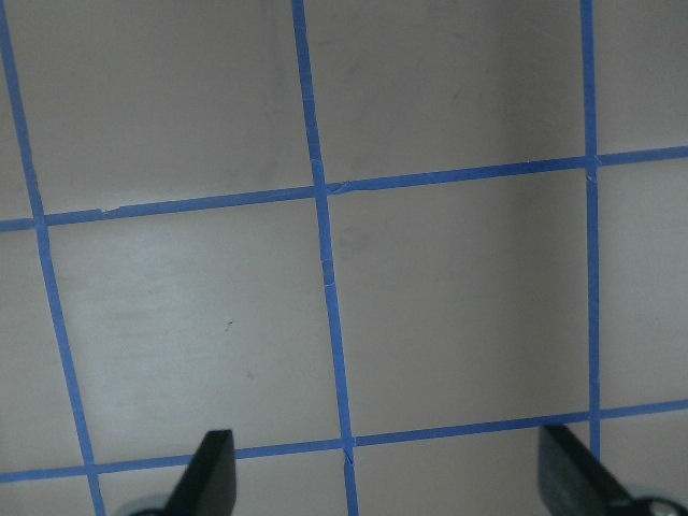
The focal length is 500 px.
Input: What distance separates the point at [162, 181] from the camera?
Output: Approximately 43.2cm.
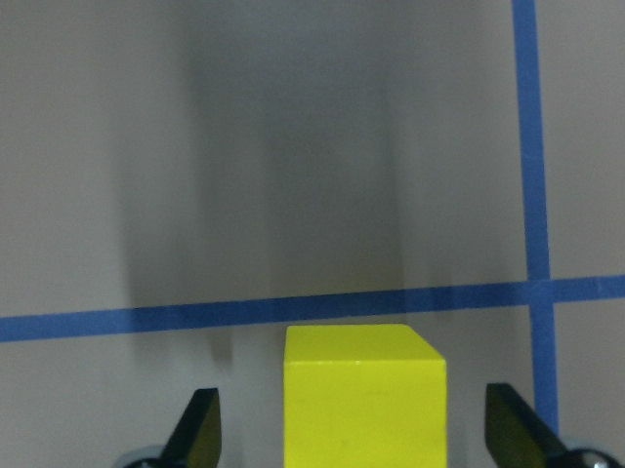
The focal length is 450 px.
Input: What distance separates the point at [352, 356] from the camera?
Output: Approximately 14.2cm.
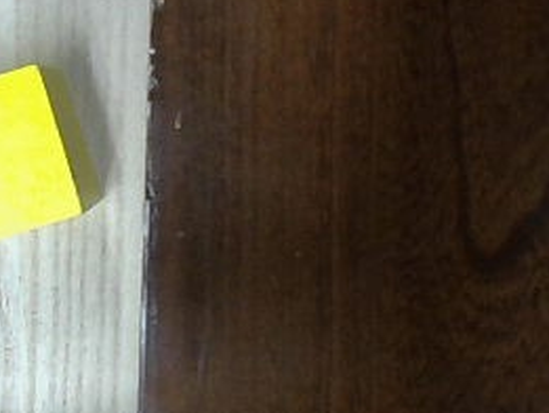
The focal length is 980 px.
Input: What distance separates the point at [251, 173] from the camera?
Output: Approximately 28.0cm.
